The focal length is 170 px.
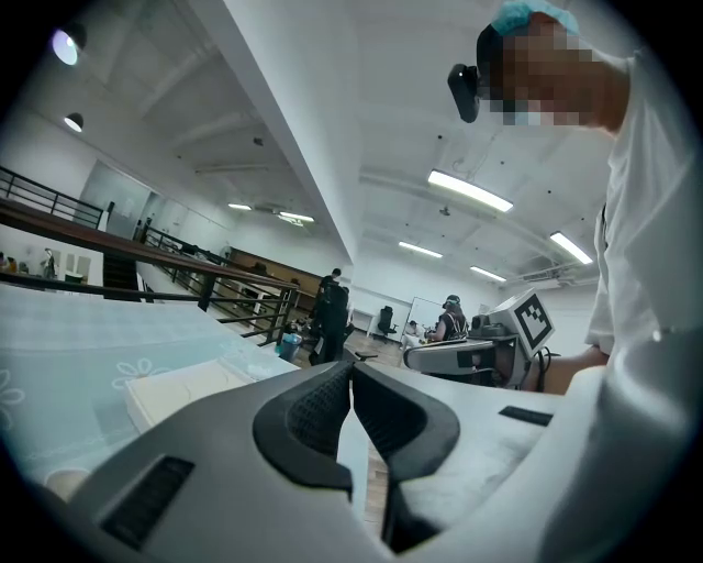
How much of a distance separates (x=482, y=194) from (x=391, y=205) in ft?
7.607

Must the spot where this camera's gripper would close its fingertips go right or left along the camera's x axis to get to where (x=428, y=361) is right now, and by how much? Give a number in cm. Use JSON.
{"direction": "right", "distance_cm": 8.8}

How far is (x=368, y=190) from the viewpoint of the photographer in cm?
350.1

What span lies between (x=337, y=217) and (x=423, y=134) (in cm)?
190.2

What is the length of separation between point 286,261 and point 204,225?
3.567m

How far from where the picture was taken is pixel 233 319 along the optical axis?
3.962 feet

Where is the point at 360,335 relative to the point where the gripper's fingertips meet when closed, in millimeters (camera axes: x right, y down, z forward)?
(314, 1617, 4910)

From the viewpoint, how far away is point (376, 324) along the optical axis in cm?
532.8

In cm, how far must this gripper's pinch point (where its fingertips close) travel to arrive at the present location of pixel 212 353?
62.4

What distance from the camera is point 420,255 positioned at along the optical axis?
17.715 feet

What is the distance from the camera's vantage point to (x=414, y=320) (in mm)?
5056

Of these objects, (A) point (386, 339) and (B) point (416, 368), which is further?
(A) point (386, 339)

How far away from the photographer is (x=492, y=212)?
101.45 inches

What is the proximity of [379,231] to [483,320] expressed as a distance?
526.4 cm

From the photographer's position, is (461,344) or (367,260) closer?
(461,344)

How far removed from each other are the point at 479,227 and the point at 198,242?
8.819m

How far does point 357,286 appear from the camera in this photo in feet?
18.162

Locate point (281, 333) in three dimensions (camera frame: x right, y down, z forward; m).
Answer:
(-0.919, 0.691, 2.085)

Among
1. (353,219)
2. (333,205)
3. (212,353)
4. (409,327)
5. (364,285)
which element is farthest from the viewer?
(364,285)

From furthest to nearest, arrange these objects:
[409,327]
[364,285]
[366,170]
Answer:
[364,285]
[409,327]
[366,170]

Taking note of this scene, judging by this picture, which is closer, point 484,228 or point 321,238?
point 484,228

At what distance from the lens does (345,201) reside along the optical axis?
2873mm

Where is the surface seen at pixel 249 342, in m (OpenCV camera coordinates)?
(-0.455, 0.274, 0.665)

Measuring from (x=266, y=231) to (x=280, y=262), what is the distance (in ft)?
4.674

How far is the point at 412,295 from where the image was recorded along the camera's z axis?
209.03 inches

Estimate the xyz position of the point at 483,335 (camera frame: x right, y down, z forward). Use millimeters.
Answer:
(189, 76, 193)

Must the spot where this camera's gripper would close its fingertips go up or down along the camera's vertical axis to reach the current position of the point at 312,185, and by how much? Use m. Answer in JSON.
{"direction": "up", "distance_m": 1.173}
